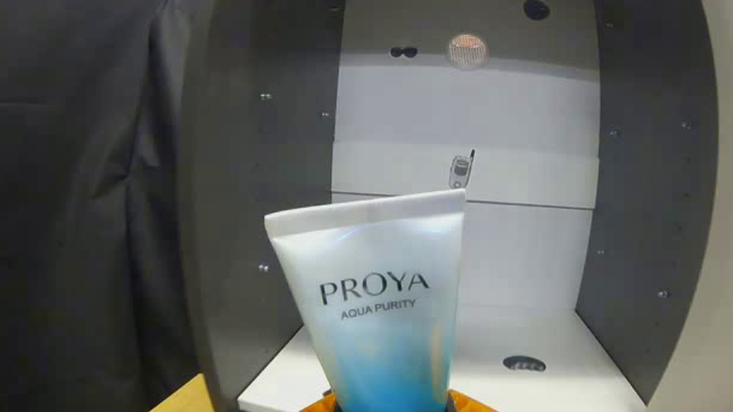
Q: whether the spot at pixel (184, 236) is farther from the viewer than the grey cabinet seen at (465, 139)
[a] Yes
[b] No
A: [b] No
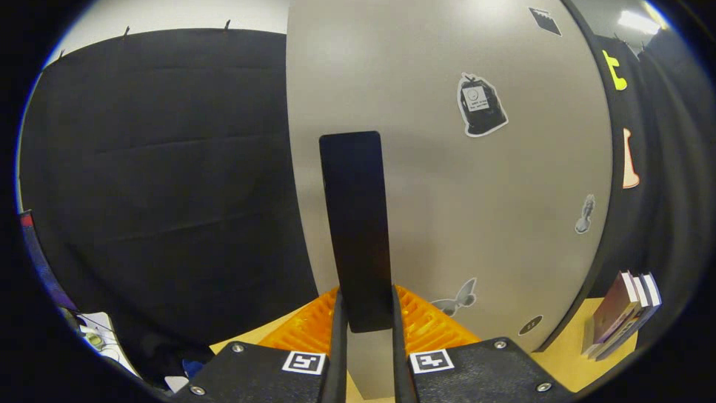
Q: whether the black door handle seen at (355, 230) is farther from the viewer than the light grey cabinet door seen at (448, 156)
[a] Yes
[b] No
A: [b] No
